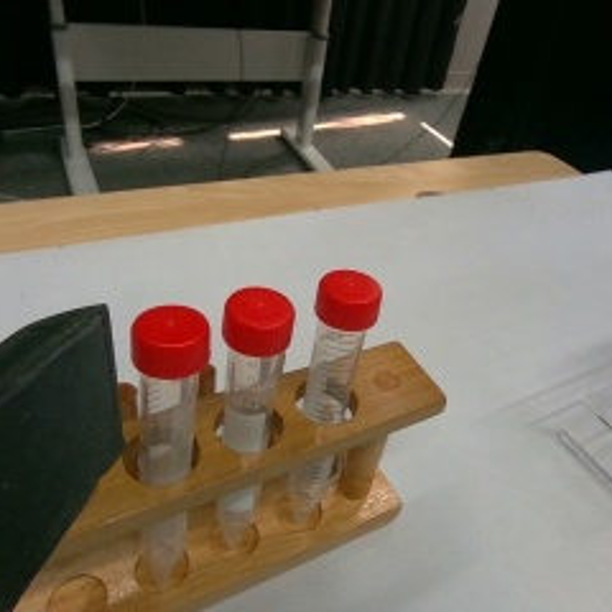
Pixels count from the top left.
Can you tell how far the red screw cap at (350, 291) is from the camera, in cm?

Approximately 17.6 cm.

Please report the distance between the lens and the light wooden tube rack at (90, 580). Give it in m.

Approximately 0.206 m.

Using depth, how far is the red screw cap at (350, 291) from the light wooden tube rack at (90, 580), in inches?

Approximately 5.8 in.

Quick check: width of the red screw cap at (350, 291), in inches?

Approximately 0.8 in.

